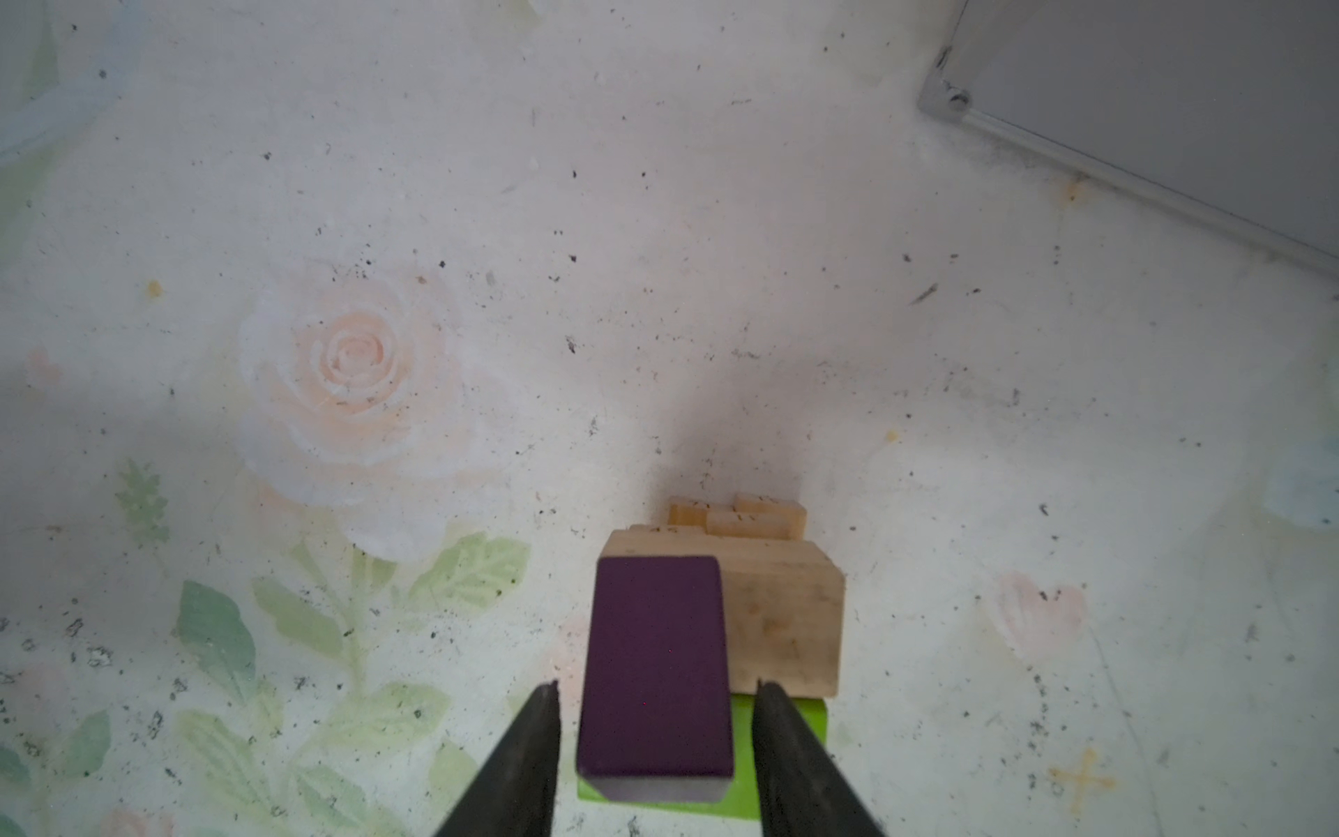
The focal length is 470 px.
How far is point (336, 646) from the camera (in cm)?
19.8
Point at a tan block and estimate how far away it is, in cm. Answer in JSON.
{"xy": [783, 585], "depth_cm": 11.1}
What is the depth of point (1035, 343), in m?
0.17
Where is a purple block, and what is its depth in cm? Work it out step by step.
Position in the image: (653, 739)
Endpoints: (584, 679), (727, 679)
Size in the image = 727 - 584 = 143 px
Physical size: about 2.9 cm
Depth = focal length * physical size / size in the image = 470 * 2.9 / 143 = 9.5 cm
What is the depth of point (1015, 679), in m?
0.18
